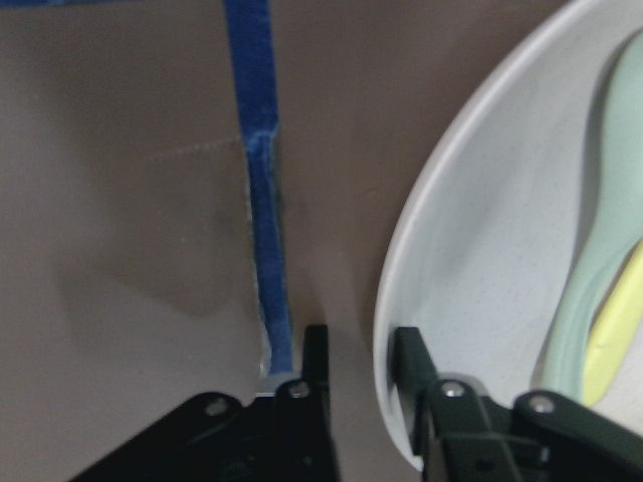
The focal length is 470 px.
The distance from the surface at <133, 399> to the surface at <612, 392> is 201 millimetres.
The distance from the surface at <298, 142> to the surface at <521, 64> is 65 millimetres.
The distance from the surface at <500, 146> to the surface at <148, 35> is 100 millimetres.
Comparing the surface at <500, 146> with the surface at <612, 392>, the object at greater depth is the surface at <612, 392>.
